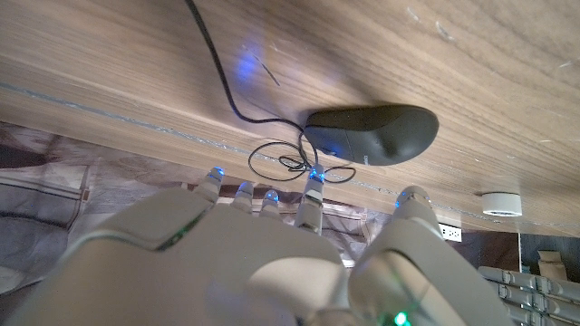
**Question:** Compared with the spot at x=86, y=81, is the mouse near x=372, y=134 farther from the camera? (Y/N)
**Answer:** N

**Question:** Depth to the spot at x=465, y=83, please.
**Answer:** 4.6 in

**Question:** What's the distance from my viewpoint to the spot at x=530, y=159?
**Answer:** 7.4 in

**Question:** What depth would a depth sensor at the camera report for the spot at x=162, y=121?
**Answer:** 10.3 in

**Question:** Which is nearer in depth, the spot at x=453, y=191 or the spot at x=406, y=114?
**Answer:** the spot at x=406, y=114

